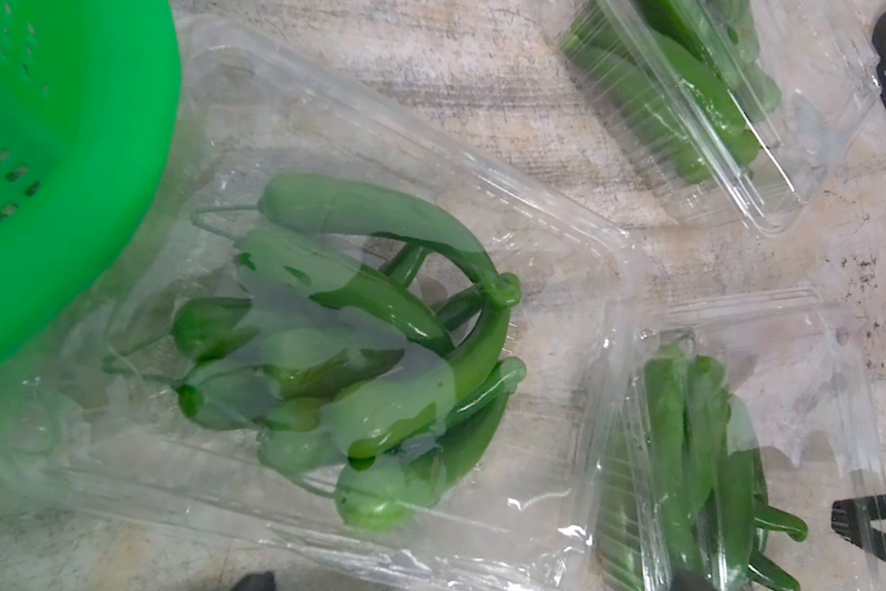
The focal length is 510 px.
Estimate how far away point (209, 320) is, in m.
0.163
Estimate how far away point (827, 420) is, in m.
0.323
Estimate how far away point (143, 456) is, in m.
0.177
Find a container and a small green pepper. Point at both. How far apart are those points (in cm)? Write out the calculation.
Container: at (95, 438), depth: about 17.3 cm
Small green pepper: at (287, 258), depth: about 16.8 cm
Offset in the image plane: about 8.7 cm
Depth offset = 17.3 - 16.8 = 0.5 cm
Distance = sqrt(offset in the image plane^2 + depth offset^2) = sqrt(8.7^2 + 0.5^2) = 8.7 cm
